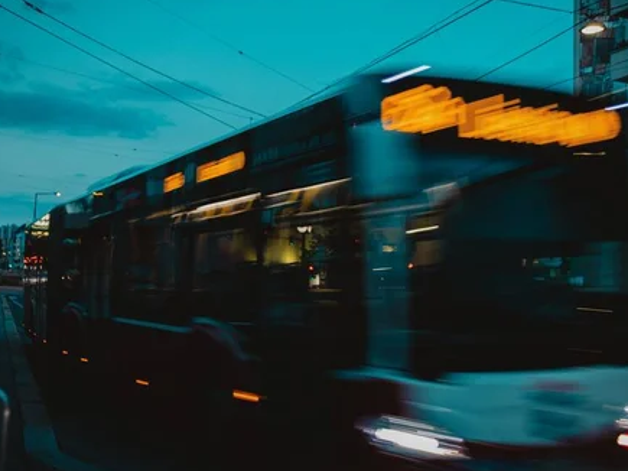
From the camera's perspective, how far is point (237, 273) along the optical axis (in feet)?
24.5

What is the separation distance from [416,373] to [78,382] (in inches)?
366

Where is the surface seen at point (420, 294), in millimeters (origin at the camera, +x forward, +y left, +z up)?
(5338, -705, -386)

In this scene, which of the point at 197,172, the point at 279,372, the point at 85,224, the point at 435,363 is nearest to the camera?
the point at 435,363

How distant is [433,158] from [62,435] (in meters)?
5.49

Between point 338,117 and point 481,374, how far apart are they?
2.16 meters

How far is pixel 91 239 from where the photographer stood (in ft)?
40.2

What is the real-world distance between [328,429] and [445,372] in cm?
128

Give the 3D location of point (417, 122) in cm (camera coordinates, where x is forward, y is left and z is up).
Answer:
(559, -72, 78)

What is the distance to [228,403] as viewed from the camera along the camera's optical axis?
766cm

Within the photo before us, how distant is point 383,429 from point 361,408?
0.84 ft

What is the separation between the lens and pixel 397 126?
5.55 m

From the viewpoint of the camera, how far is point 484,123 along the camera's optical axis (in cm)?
587

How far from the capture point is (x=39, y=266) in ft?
55.2

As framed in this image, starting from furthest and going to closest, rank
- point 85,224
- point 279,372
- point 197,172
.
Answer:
1. point 85,224
2. point 197,172
3. point 279,372

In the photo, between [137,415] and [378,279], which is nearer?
[378,279]

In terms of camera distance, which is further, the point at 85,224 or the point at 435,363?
the point at 85,224

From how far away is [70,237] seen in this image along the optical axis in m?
13.6

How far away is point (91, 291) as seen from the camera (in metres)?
12.1

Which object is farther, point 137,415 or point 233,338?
point 137,415

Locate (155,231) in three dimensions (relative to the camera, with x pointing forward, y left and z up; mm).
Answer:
(9565, 1864, 42)

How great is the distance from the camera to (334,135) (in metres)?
6.10

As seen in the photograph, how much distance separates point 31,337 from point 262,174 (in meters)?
14.1
